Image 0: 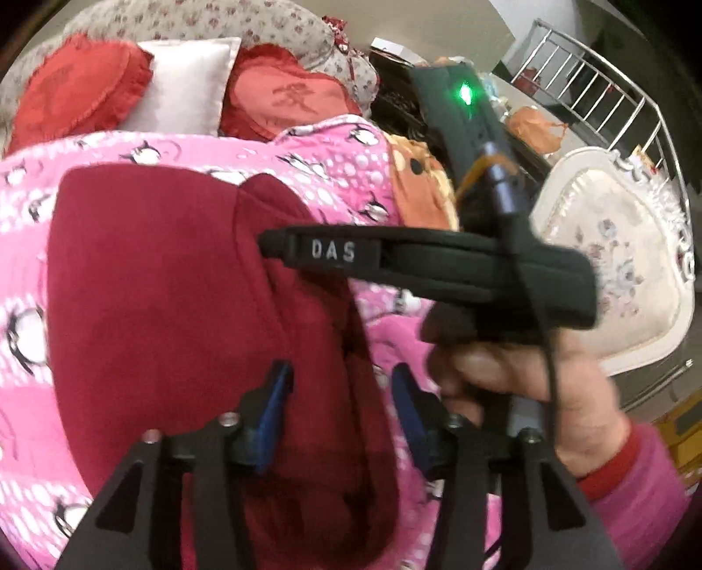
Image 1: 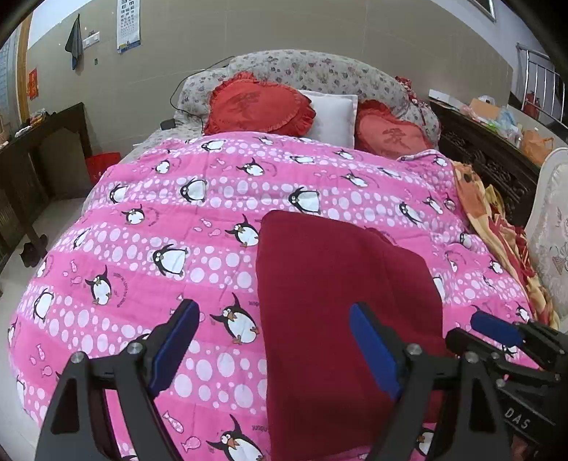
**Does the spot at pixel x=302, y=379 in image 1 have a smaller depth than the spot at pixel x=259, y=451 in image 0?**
no

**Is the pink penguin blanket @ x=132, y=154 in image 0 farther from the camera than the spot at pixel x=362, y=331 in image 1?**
yes

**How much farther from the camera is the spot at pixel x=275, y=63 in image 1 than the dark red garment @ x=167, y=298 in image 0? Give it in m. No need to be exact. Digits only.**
0.69

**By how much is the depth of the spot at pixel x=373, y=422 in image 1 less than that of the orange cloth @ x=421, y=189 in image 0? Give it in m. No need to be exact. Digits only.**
0.27

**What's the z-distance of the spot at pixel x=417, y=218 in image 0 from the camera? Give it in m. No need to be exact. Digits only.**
0.37

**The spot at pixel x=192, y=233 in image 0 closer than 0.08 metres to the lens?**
no

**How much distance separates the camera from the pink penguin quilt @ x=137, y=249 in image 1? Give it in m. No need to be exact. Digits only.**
0.27

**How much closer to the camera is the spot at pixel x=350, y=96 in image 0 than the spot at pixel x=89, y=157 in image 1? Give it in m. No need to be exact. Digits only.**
0.50

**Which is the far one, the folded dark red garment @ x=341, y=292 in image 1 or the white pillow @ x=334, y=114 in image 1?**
white pillow

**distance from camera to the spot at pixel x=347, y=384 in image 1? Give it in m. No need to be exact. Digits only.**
0.13

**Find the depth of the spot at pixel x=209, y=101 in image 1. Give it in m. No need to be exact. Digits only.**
0.83

